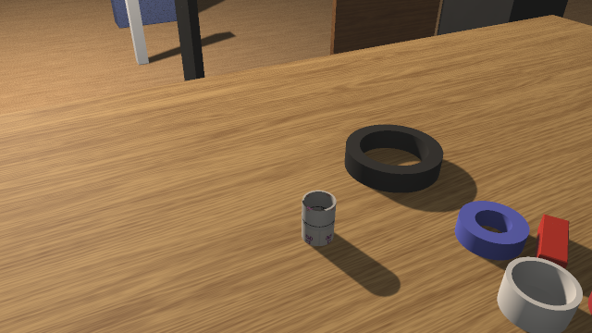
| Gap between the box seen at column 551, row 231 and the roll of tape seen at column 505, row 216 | 0.01 metres |
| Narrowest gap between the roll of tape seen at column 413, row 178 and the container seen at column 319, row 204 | 0.08 metres |
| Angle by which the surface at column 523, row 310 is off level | 89 deg |
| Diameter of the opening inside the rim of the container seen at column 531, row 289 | 0.04 metres |
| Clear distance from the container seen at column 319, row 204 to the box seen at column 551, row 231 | 0.17 metres |
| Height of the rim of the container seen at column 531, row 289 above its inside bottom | 0.03 metres |
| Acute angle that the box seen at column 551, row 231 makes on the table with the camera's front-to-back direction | 27 deg |
